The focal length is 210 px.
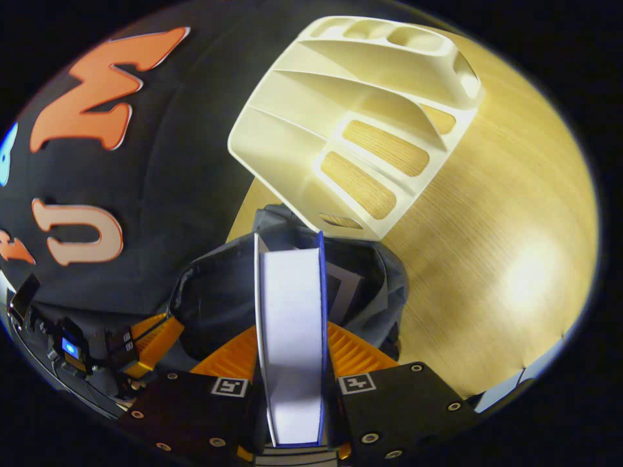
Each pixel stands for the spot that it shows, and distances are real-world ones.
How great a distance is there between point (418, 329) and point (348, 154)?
1.100 ft

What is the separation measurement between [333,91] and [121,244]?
2.329 feet

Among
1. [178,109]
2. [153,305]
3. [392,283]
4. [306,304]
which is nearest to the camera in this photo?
[306,304]

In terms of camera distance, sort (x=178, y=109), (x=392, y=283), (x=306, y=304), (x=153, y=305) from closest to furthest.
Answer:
1. (x=306, y=304)
2. (x=392, y=283)
3. (x=178, y=109)
4. (x=153, y=305)

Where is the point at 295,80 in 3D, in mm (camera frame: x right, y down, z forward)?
(-14, -274, 245)

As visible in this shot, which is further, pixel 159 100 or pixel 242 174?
pixel 242 174

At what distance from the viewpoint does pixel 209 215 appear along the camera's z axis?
612 mm

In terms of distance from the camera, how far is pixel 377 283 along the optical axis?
10.07 inches

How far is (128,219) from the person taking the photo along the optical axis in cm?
40.9

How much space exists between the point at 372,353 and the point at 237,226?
2.217ft

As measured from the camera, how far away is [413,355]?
22.5 cm

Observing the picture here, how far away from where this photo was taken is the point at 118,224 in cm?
39.2

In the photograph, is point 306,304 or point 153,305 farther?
point 153,305

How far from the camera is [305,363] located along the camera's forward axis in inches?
3.74

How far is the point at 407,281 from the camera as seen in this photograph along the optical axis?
247mm

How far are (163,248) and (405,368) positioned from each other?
73.2cm

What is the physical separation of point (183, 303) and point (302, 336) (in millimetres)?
183

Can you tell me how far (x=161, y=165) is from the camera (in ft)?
1.282

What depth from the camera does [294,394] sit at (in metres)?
0.086

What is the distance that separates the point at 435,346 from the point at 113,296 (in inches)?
40.82

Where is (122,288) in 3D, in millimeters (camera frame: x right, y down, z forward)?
(-732, 247, 539)

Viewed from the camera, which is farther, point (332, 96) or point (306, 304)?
point (332, 96)

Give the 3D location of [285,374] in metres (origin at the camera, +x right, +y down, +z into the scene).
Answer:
(-0.011, 0.089, 0.091)
